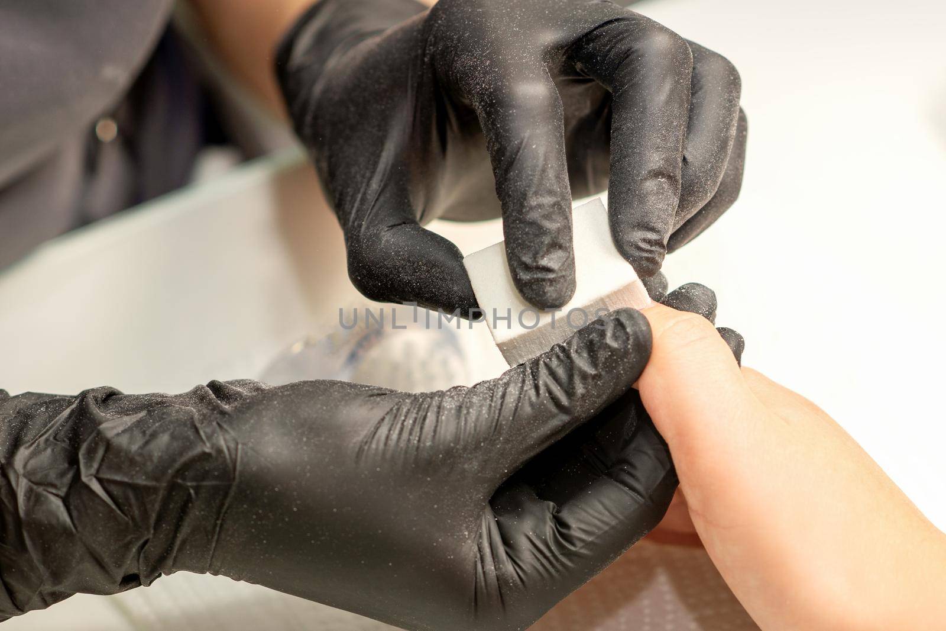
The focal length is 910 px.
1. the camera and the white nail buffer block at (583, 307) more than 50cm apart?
no
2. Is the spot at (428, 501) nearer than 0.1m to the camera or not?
no
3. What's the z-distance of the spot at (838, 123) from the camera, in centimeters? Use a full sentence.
The z-distance from the camera to the spot at (838, 123) is 29.5cm.
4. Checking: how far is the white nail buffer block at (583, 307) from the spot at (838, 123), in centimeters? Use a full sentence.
The spot at (838, 123) lies at a distance from the white nail buffer block at (583, 307) of about 13.3cm.
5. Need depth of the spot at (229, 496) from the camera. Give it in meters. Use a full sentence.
The camera is separated from the spot at (229, 496) by 0.197m.
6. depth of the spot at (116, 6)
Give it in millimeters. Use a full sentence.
The range from the camera to the spot at (116, 6) is 281mm.
